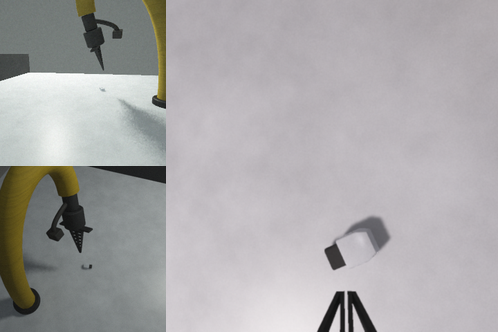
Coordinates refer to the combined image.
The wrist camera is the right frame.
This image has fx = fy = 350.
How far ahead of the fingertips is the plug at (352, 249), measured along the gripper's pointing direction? About 8.0 cm.
